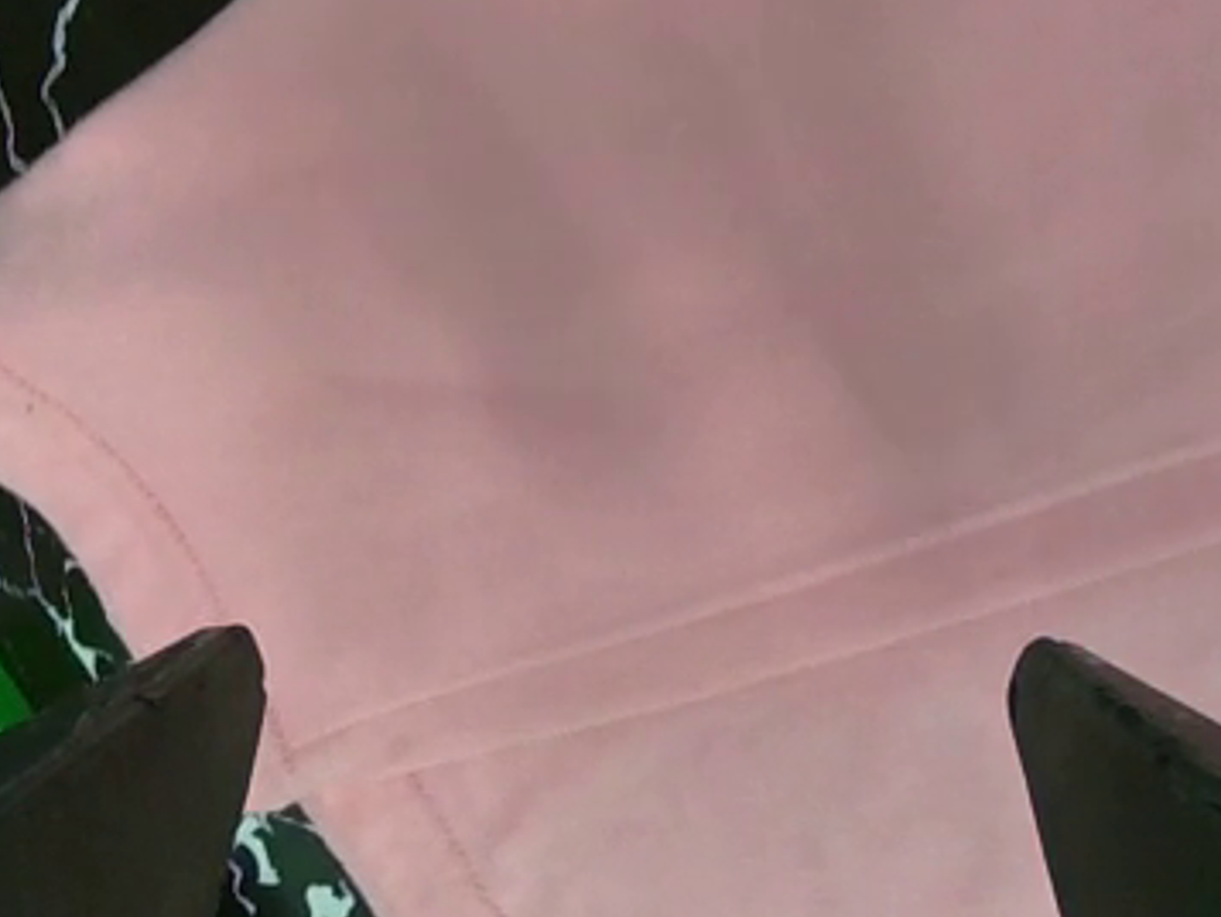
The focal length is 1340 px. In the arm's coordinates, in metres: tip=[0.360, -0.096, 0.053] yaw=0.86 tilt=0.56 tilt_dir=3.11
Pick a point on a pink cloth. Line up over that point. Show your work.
Pink cloth: at (925, 165)
Going straight down, the gripper lands at: (745, 523)
Gap right in the picture ≈ 0.020 m
Gap up in the picture ≈ 0.050 m
Picture right, in the arm's axes = (cos(yaw), sin(yaw)) = (cos(0.86), sin(0.86)) = (0.652, 0.758)
Picture up, in the arm's axes = (-sin(yaw), cos(yaw)) = (-0.758, 0.652)
Move = gap right × picture right + gap up × picture up = 0.020 × (0.652, 0.758) + 0.050 × (-0.758, 0.652) = (-0.025, 0.048) m
Target = tip + move = (0.360, -0.096) + (-0.025, 0.048) = (0.335, -0.048) m
Distance to move = √((-0.025)² + 0.048²) = 0.054 m
Lined up to begin with (within 0.02 m)? 0.054 ≥ 0.02, so no
